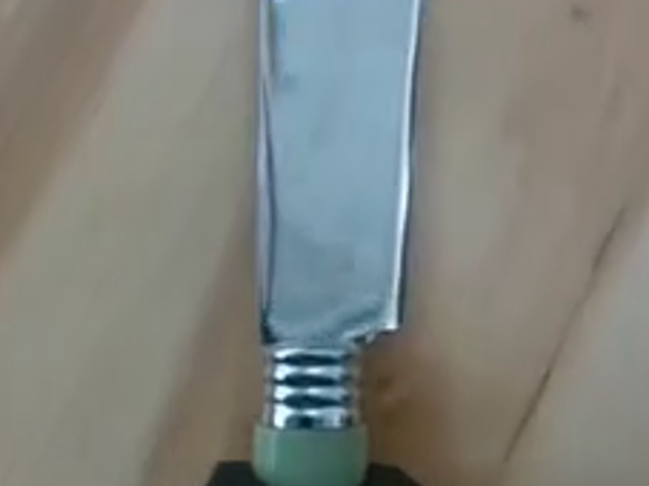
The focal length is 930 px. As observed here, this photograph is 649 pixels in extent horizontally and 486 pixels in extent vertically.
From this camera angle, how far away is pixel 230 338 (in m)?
0.100

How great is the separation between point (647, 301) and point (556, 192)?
15 millimetres

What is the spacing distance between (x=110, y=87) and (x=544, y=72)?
46 mm

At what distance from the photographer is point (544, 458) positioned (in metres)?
0.100

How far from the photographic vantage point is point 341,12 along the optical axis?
0.098m

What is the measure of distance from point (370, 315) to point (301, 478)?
0.018 m

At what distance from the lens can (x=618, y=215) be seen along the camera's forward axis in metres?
0.101

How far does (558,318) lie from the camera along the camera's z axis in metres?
0.100

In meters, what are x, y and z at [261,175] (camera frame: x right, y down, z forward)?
(-0.007, -0.007, 0.098)

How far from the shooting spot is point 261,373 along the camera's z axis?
10.0 cm

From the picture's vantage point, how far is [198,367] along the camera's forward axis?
100mm

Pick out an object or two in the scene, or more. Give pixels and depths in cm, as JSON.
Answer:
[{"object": "silver metal knife", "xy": [333, 195], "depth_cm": 9.8}]

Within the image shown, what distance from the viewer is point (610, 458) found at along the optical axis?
0.100 meters

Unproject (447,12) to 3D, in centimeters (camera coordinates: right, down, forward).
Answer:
(1.2, -2.4, 10.1)

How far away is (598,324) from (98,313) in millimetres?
54
